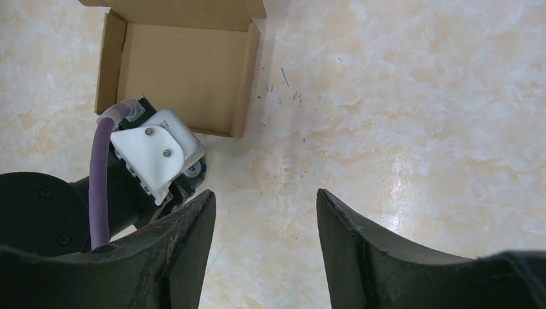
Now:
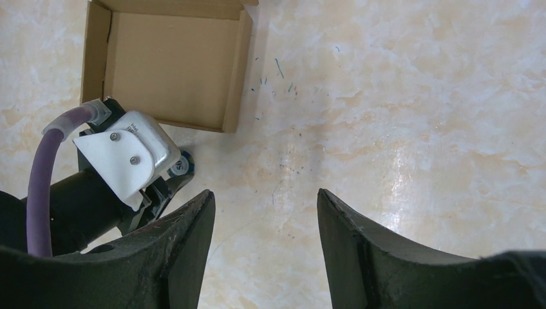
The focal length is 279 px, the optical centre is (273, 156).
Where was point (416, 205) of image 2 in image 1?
[414, 208]
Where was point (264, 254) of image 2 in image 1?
[269, 254]
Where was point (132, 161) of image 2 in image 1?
moved
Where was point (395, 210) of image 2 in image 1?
[393, 212]
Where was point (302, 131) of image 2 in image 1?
[306, 136]
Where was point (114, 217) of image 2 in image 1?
[135, 213]
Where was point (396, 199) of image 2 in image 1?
[395, 202]
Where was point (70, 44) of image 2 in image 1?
[86, 52]
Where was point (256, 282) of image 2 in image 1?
[260, 282]
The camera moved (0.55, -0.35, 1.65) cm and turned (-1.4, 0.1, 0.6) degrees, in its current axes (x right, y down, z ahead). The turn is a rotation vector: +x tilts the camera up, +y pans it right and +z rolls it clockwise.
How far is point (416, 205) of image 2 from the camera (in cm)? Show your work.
Match in image 1: (414, 208)
Lens distortion: small
Without the rotation = (414, 208) rotated by (1.4, -0.1, -0.6) degrees = (413, 199)
Disparity in y = 199 - 205 = -6 px, too small to triangulate
Estimated depth ~ 29.1 cm
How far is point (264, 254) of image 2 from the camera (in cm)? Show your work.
Match in image 1: (269, 254)
Lens distortion: small
Without the rotation = (269, 254) rotated by (1.4, -0.1, -0.6) degrees = (270, 246)
Disparity in y = 246 - 254 = -8 px, too small to triangulate
Estimated depth ~ 33.4 cm
